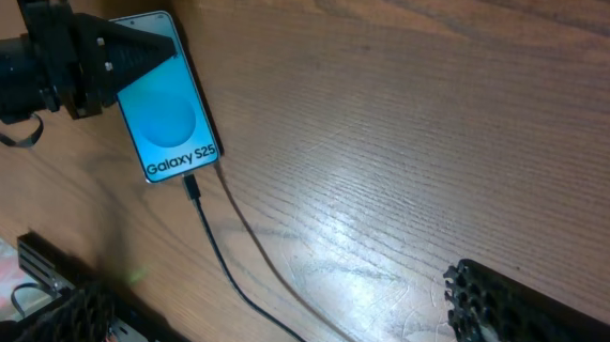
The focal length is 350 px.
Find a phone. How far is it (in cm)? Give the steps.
Location: (162, 103)
Edges: (120, 107), (195, 80)
Size in the image = √((195 − 120)² + (107 − 80)²) = 80 px
Physical size ≈ 6.9 cm
Distance from the camera = focal length × physical size / size in the image = 350 × 6.9 / 80 = 30.2 cm
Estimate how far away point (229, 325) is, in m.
0.378
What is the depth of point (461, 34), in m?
0.216
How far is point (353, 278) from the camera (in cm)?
29.2
